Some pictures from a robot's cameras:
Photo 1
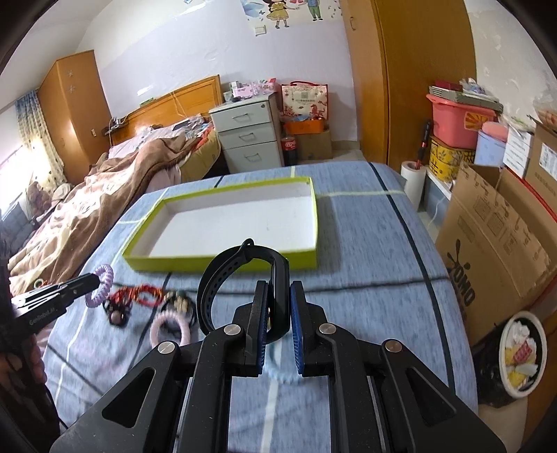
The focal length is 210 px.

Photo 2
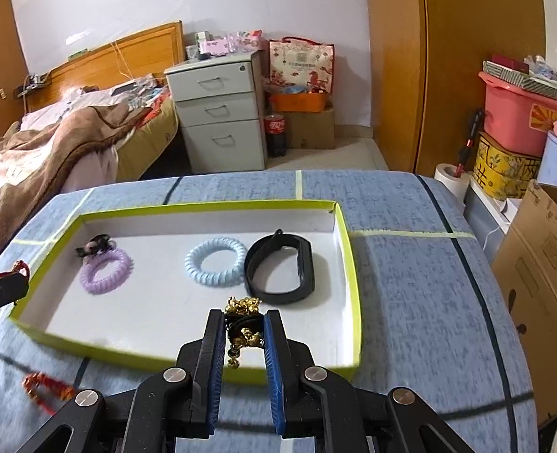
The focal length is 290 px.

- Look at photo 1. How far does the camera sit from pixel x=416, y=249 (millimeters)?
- 212 mm.
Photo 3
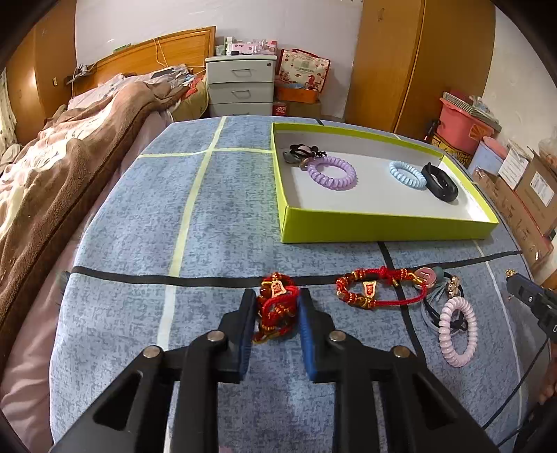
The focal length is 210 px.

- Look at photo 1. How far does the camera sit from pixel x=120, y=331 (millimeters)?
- 196 mm.
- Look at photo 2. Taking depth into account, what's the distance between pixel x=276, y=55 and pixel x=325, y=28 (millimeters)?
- 345 mm.
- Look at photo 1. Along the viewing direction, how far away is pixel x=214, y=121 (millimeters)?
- 1198 mm.
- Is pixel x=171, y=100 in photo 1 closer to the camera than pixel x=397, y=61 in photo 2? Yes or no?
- No.
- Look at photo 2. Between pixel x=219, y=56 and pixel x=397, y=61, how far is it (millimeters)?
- 822 mm.
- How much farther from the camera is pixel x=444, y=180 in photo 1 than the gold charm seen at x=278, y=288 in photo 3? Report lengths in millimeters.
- 615 mm.
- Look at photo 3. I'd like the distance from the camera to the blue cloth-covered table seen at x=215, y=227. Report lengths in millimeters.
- 156 mm.
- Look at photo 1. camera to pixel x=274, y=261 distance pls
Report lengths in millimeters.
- 126 mm.
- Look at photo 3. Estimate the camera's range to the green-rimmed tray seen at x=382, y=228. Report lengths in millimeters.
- 143 mm.
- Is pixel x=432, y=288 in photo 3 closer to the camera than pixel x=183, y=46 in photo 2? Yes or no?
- Yes.
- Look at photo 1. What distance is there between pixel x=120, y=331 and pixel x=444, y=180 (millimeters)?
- 1155 mm.
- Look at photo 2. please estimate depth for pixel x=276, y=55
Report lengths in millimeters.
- 1304 mm.
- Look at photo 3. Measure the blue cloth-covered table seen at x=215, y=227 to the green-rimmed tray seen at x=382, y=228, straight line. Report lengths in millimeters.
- 124 mm.
